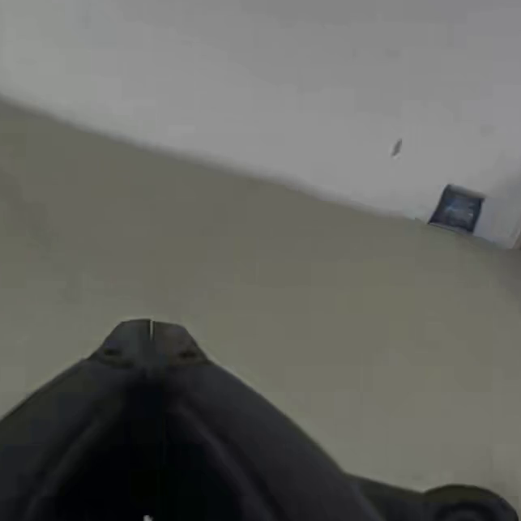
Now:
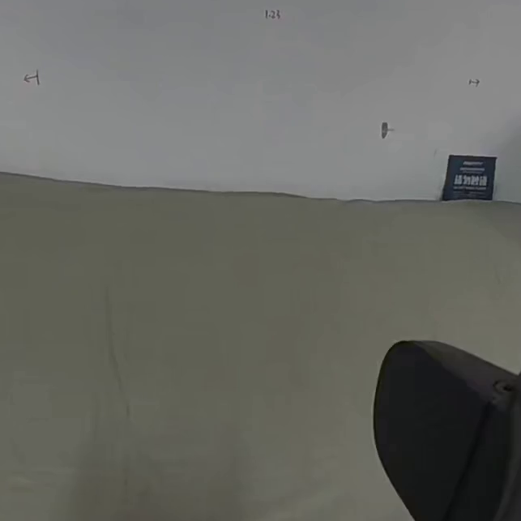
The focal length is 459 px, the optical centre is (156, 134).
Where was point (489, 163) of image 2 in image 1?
[479, 200]
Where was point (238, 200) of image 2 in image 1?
[257, 182]
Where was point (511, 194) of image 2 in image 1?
[491, 232]
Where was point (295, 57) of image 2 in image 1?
[336, 62]
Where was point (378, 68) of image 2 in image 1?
[405, 91]
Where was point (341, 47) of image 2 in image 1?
[378, 64]
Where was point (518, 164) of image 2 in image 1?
[503, 208]
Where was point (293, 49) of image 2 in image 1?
[336, 55]
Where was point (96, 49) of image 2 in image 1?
[152, 8]
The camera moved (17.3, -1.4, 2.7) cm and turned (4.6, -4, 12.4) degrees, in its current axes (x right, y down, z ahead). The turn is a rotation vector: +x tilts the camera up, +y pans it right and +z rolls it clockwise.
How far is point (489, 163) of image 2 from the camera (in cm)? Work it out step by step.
In image 1: (479, 200)
Lens distortion: too large to triangulate
Depth ≈ 113.5 cm
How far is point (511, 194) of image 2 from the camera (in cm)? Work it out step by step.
In image 1: (491, 232)
Lens distortion: too large to triangulate
Depth ≈ 114.1 cm
